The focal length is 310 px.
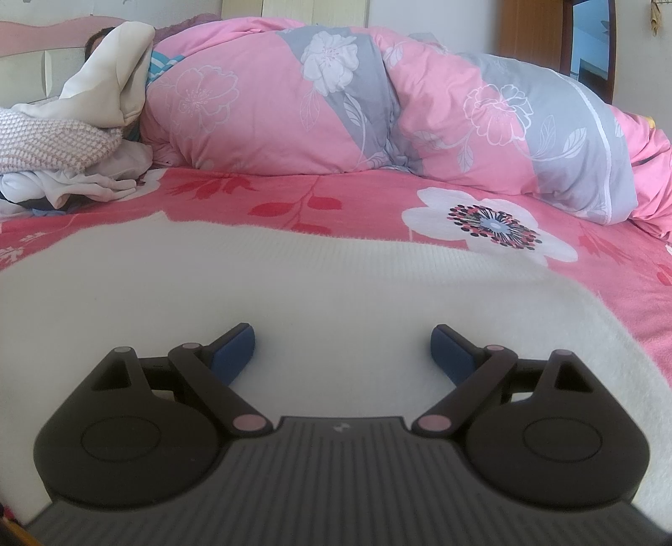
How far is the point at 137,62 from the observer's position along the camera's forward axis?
1.295ft

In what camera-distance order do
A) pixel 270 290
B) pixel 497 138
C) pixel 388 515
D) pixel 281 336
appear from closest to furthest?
pixel 388 515 → pixel 281 336 → pixel 270 290 → pixel 497 138

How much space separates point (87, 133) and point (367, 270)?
18.36 inches

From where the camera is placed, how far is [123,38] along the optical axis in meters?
0.366

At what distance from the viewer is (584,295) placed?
169 mm

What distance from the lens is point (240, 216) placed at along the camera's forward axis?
0.349 m

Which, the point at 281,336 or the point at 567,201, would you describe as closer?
the point at 281,336

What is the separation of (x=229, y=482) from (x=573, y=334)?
185mm

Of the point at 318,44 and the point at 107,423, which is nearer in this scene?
the point at 107,423

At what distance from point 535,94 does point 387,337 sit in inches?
18.56

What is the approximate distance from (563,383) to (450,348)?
0.047m

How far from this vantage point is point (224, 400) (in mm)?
64

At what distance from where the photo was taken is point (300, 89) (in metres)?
0.422

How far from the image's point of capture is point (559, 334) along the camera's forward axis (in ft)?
0.474

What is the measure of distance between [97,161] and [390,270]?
428 millimetres

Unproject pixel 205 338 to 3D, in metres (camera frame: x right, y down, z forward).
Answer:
(-0.061, 0.035, 0.129)

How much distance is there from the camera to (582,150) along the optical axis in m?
0.377

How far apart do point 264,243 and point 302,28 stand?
1.512ft

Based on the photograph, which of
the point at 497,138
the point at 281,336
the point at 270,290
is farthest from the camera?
the point at 497,138

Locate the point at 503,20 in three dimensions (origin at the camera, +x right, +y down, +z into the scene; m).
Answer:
(1.185, -1.758, 1.564)

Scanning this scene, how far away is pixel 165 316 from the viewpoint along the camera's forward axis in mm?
136

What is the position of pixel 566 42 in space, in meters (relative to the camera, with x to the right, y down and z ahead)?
(1.893, -1.832, 1.632)
